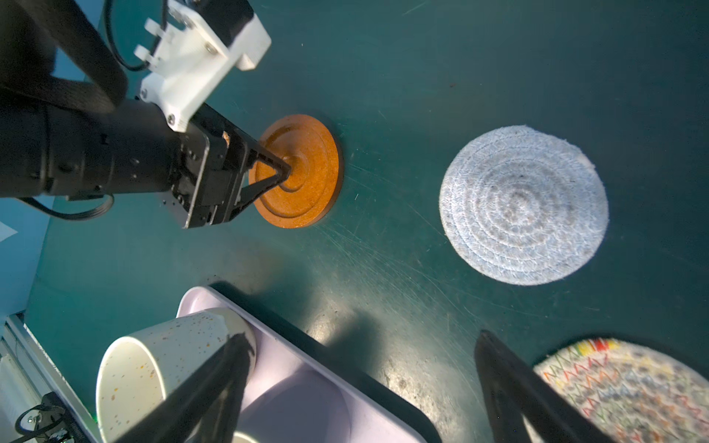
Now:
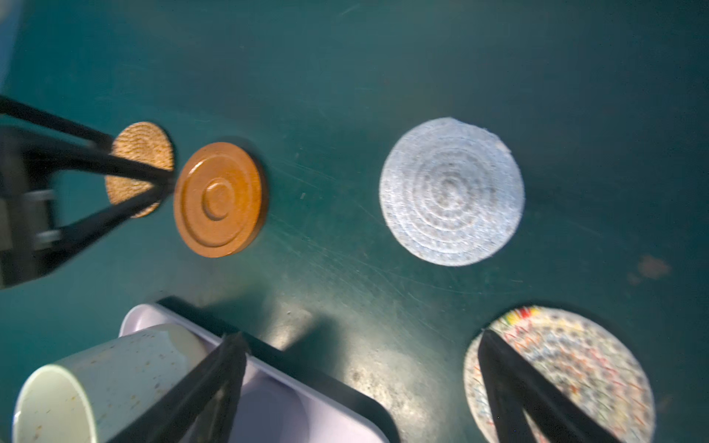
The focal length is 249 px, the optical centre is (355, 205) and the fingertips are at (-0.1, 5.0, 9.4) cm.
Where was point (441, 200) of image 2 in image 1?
[509, 213]
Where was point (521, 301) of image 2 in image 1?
[596, 331]
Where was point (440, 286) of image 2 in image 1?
[500, 304]
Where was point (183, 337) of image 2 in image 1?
[236, 323]
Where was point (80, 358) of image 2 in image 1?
[152, 333]
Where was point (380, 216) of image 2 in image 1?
[438, 224]
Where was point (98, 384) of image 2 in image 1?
[169, 359]
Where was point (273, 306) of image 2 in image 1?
[320, 303]
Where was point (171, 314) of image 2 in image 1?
[224, 299]
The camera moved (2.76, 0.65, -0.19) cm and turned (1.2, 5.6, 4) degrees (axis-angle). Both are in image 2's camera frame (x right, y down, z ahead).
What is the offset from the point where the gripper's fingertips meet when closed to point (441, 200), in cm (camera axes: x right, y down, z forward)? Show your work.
Match in image 1: (509, 213)
Lens distortion: small
With the camera's turn undone = (509, 213) rotated by (-1.2, -5.6, -4) degrees = (478, 208)
Disparity in x = 478 − 441 = 37 px
Pixels from centre = 478 − 355 = 123 px
Depth = (focal length × move right − pixels from centre × move ahead) / disparity = (249 × 2.76 − 123 × (-0.19)) / 37 = (687.24 − (-23.37)) / 37 = 710.61 / 37 = 19.2 cm
Right of the camera = (x − centre x) × depth / focal length = (441 − 355) × 19.2 / 249 = 6.6 cm
Down from the camera = (y − centre y) × depth / focal length = (200 − 205) × 19.2 / 249 = -0.4 cm
From the fingertips = (right, down, depth) − fingertips = (6.6, -0.4, 19.2) − (-0.1, 5.0, 9.4) = (6.7, -5.4, 9.8) cm
Between the fingers? no
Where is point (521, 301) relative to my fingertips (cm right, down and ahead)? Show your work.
Match in image 1: (596, 331)
Lens distortion: small
With the camera's turn undone = (596, 331) rotated by (-1.2, -5.6, -4) degrees = (562, 312)
Disparity in x = 562 − 521 = 41 px
Pixels from centre = 562 − 355 = 207 px
Depth = (focal length × move right − pixels from centre × move ahead) / disparity = (249 × 2.76 − 207 × (-0.19)) / 41 = (687.24 − (-39.33)) / 41 = 726.57 / 41 = 17.7 cm
Right of the camera ≈ 11.8 cm
Down from the camera ≈ 6.5 cm
From the fingertips = (right, down, depth) − fingertips = (11.8, 6.5, 17.7) − (-0.1, 5.0, 9.4) = (11.9, 1.5, 8.3) cm
Between the fingers? no
